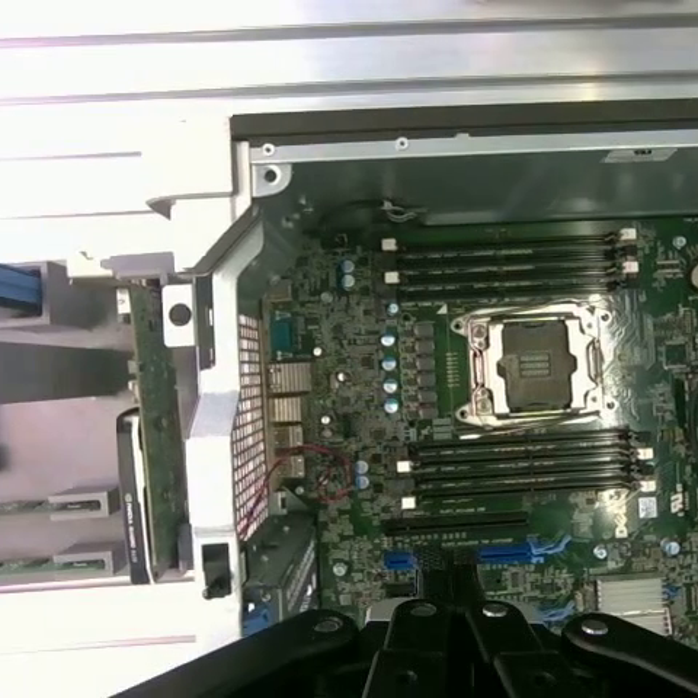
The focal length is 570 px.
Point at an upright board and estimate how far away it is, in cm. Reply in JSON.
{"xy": [150, 423], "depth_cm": 30.3}
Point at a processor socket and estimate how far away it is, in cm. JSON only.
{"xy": [528, 364], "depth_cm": 36.0}
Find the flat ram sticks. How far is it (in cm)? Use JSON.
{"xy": [5, 509], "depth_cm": 35.6}
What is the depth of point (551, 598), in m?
0.361
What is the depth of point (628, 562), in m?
0.362
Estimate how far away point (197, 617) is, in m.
0.207
